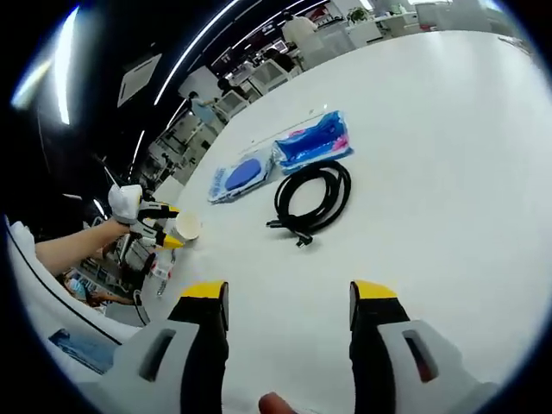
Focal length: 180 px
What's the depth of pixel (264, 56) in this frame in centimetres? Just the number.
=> 218.6
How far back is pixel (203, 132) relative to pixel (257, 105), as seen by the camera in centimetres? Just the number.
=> 317.6
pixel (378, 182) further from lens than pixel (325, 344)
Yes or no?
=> Yes
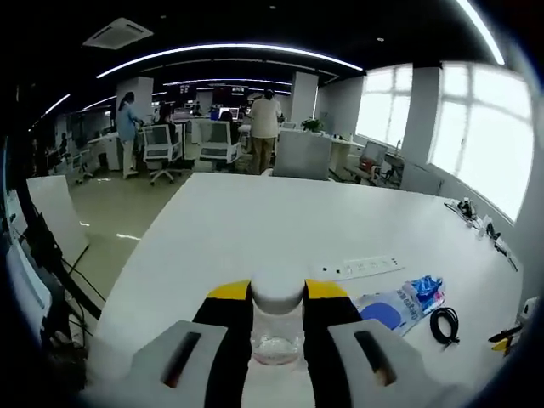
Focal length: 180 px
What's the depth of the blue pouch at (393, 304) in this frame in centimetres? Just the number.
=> 27.9
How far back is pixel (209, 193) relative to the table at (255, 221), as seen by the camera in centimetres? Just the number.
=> 11.8
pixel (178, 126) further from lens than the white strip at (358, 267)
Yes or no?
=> Yes
